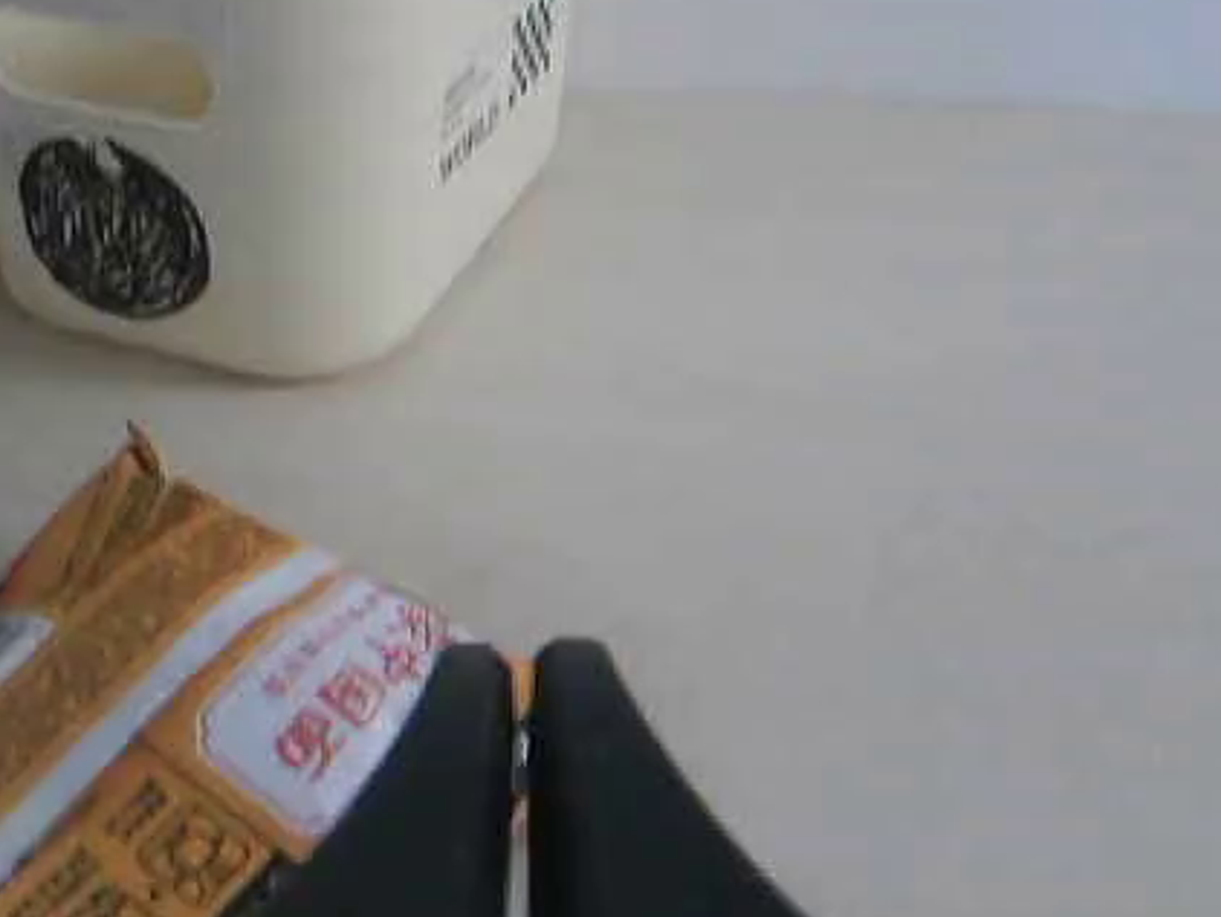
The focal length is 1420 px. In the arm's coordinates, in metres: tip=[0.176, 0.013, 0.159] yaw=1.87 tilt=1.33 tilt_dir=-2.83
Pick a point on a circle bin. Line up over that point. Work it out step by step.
Circle bin: at (256, 47)
Going straight down, the gripper lands: below the image
Gap right in the image ≈ -0.077 m
Gap up in the image ≈ 0.294 m
Image right, in the arm's axes = (cos(yaw), sin(yaw)) = (cos(1.87), sin(1.87)) = (-0.295, 0.956)
Image up, in the arm's axes = (-sin(yaw), cos(yaw)) = (-0.956, -0.295)
Move = gap right × image right + gap up × image up = -0.077 × (-0.295, 0.956) + 0.294 × (-0.956, -0.295) = (-0.258, -0.160) m
Target = tip + move = (0.176, 0.013) + (-0.258, -0.160) = (-0.082, -0.147) m
Distance to move = √((-0.258)² + (-0.160)²) = 0.304 m
Lined up before the move (within 0.02 m)? 0.304 ≥ 0.02, so no
